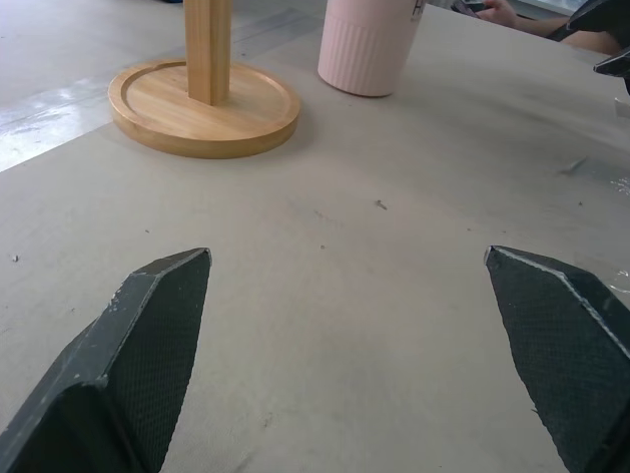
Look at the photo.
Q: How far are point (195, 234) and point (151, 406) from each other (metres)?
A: 0.114 m.
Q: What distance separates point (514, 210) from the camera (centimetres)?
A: 23.6 cm.
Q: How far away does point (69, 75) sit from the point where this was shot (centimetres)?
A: 26.9 cm.
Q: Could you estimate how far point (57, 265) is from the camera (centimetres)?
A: 15.1 cm.
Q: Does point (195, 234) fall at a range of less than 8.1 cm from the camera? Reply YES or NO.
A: NO.
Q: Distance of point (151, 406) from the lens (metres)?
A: 0.067 m.
